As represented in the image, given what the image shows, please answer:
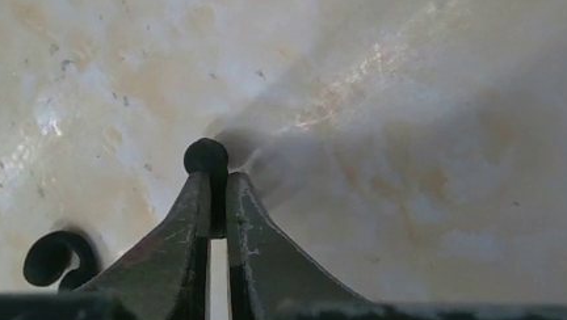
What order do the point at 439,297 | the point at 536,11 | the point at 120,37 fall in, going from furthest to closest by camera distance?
1. the point at 120,37
2. the point at 439,297
3. the point at 536,11

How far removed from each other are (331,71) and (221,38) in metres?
0.03

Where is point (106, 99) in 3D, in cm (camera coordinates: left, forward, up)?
(5.8, 18.1, 2.0)

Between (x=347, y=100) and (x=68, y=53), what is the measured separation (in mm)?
98

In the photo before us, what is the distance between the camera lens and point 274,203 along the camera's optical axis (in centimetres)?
16.3

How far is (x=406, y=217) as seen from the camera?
0.15 metres

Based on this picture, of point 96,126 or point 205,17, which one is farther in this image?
point 96,126

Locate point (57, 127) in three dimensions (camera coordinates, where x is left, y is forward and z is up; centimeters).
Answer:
(8.0, 19.3, 1.1)

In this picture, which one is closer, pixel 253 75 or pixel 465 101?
pixel 465 101

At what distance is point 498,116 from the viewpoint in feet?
0.44

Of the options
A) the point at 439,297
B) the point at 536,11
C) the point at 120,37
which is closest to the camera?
the point at 536,11

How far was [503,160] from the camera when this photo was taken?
0.14 m

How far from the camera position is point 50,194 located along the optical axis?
20.2 cm

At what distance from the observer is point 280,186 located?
0.16m

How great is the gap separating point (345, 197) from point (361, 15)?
48 millimetres

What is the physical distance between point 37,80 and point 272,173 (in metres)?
0.10

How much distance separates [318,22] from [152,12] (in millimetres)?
53

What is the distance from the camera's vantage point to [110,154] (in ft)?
0.61

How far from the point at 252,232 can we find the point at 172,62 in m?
0.08

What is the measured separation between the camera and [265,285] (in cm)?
8.0

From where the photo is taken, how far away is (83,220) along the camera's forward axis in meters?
0.20

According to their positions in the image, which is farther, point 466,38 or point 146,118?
point 146,118

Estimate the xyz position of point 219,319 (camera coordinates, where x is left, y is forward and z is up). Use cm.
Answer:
(0.8, 7.4, -2.0)
